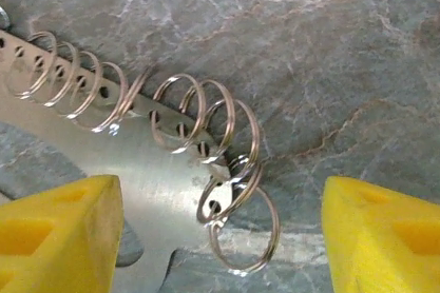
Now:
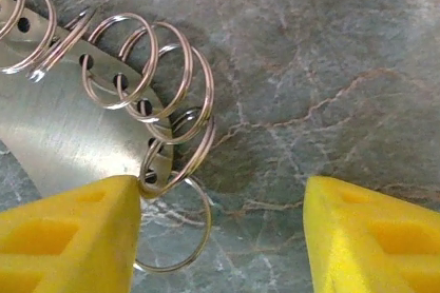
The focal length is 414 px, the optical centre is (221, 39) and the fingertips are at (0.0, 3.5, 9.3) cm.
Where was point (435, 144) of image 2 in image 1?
[435, 162]
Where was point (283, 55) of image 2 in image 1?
[294, 96]
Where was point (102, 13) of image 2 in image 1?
[151, 75]
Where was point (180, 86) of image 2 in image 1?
[226, 130]
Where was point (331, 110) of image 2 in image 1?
[341, 138]
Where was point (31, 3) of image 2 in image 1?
[107, 74]
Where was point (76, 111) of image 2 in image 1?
[151, 156]
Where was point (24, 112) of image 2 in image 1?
[112, 161]
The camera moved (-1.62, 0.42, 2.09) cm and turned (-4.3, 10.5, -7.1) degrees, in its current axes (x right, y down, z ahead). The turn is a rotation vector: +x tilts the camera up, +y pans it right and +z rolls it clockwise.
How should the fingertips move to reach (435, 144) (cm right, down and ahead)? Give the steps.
Same point in image 1: (435, 162)
Lens distortion: small
With the camera's turn undone = (435, 162) rotated by (4.3, -10.5, 7.1) degrees = (330, 140)
Disparity in x = 330 - 435 = -105 px
Pixels from centre = 330 - 221 = 109 px
Depth = (focal length · move right - pixels from centre · move ahead) / disparity = (414 · (-1.62) - 109 · 2.09) / (-105) = (-670.68 - 227.81) / (-105) = -898.49 / (-105) = 8.6 cm
Right of the camera = (x - centre x) · depth / focal length = (435 - 221) · 8.6 / 414 = 4.4 cm
Down from the camera = (y - centre y) · depth / focal length = (144 - 39) · 8.6 / 414 = 2.2 cm
From the fingertips = (right, down, depth) - fingertips = (4.4, 2.2, 8.6) - (0.0, 3.5, 9.3) = (4.4, -1.3, -0.7) cm
Would closing now pinch that exact spot? maybe
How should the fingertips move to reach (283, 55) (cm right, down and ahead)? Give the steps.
Same point in image 1: (294, 96)
Lens distortion: small
With the camera's turn undone = (294, 96) rotated by (4.3, -10.5, 7.1) degrees = (212, 68)
Disparity in x = 212 - 283 = -71 px
Pixels from centre = 212 - 221 = -9 px
Depth = (focal length · move right - pixels from centre · move ahead) / disparity = (414 · (-1.62) - (-9) · 2.09) / (-71) = (-670.68 - (-18.81)) / (-71) = -651.87 / (-71) = 9.2 cm
Right of the camera = (x - centre x) · depth / focal length = (283 - 221) · 9.2 / 414 = 1.4 cm
Down from the camera = (y - centre y) · depth / focal length = (55 - 39) · 9.2 / 414 = 0.4 cm
From the fingertips = (right, down, depth) - fingertips = (1.4, 0.4, 9.2) - (0.0, 3.5, 9.3) = (1.4, -3.1, -0.1) cm
Would closing now pinch that exact spot? no
